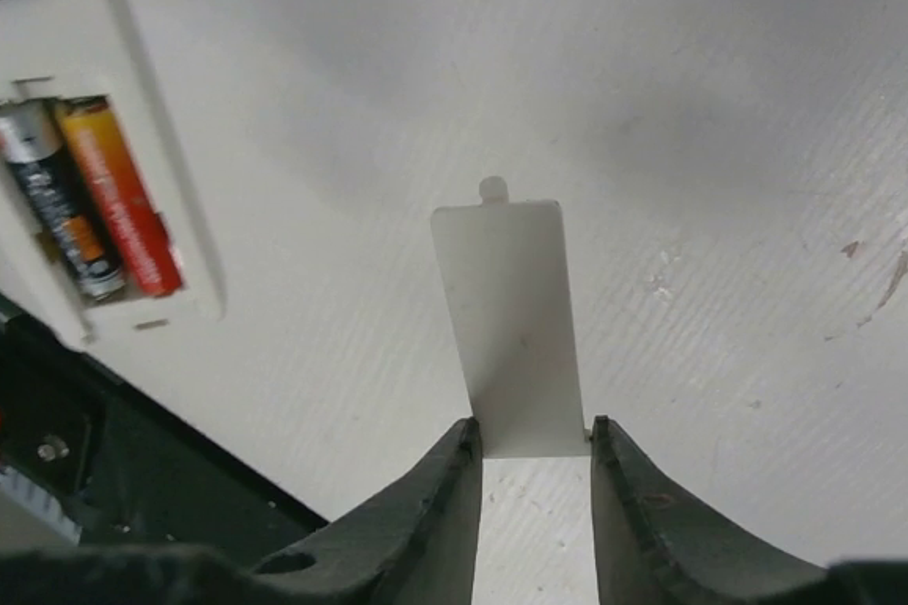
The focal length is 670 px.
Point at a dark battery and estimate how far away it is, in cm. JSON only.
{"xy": [19, 124], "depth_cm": 12.3}
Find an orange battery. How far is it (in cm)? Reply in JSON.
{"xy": [85, 117], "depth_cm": 12.6}
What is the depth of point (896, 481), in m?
0.228
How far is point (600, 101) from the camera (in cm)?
20.8
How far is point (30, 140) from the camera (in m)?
0.125
